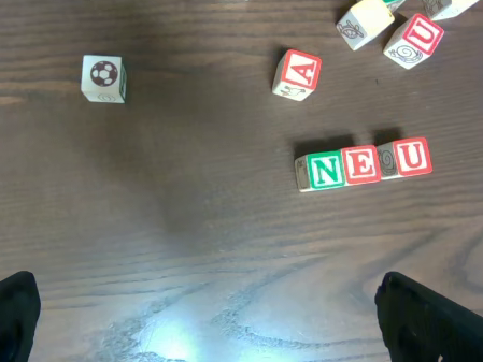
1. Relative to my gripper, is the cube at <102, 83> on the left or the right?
left
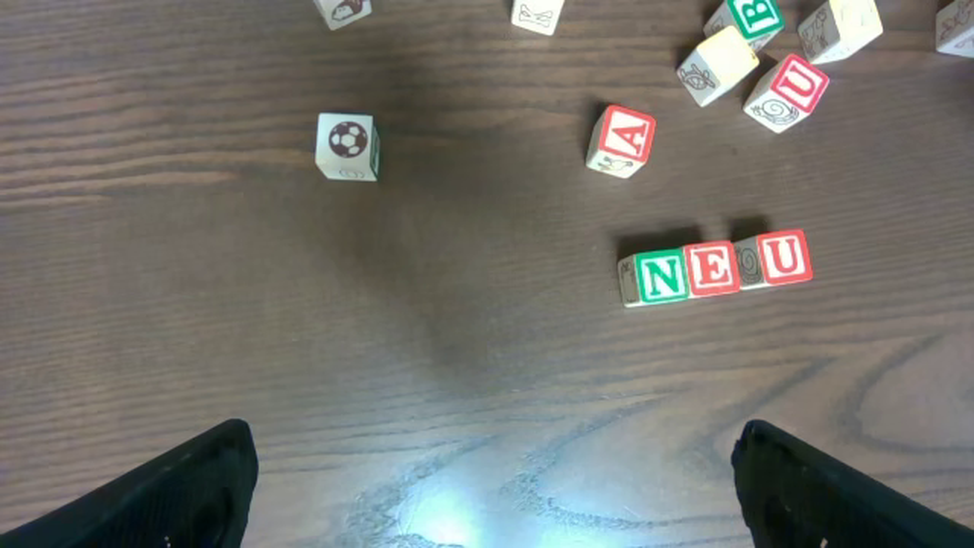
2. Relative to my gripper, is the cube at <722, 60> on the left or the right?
right
